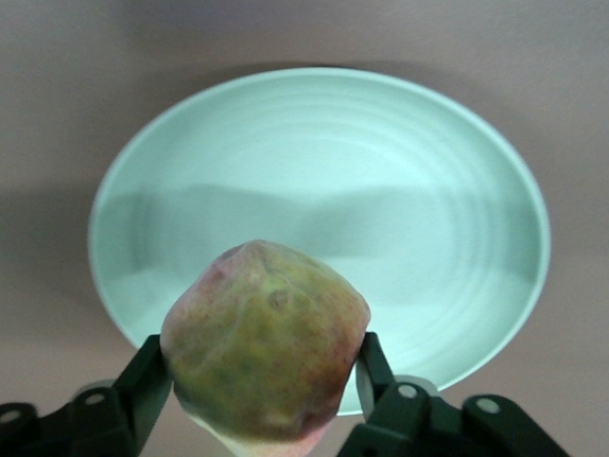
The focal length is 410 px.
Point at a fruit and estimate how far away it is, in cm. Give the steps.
Location: (262, 337)
Opposite edges: (202, 424), (332, 269)
Span in the image = √((332 − 202)² + (424 − 269)²) = 202 px
Actual span ≈ 6.6 cm
Distance = focal length × actual span / span in the image = 410 × 6.6 / 202 = 13.4 cm
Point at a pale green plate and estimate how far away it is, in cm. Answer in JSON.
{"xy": [354, 168], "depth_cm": 19.4}
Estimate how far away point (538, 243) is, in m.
0.20
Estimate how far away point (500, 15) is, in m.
0.16
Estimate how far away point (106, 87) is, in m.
0.18
